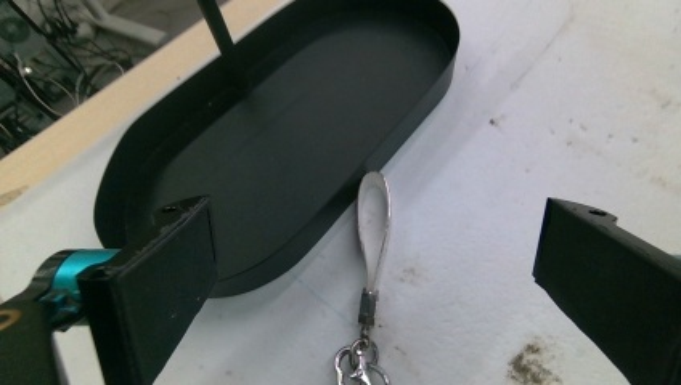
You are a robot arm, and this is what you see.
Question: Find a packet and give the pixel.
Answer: Not in this picture.

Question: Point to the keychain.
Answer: (370, 289)

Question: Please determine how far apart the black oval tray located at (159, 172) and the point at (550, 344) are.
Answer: 10.5 in.

